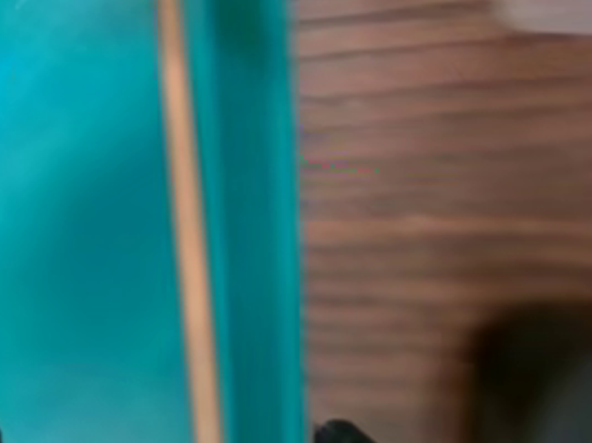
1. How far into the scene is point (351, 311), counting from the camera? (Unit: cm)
I'd estimate 19.6 centimeters.
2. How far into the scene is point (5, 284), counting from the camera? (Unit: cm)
I'd estimate 17.4 centimeters.
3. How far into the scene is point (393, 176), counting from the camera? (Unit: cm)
I'd estimate 19.2 centimeters.
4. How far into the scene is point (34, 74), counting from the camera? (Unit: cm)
I'd estimate 16.6 centimeters.
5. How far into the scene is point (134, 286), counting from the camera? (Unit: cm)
I'd estimate 18.1 centimeters.
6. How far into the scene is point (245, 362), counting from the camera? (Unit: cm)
I'd estimate 18.7 centimeters.
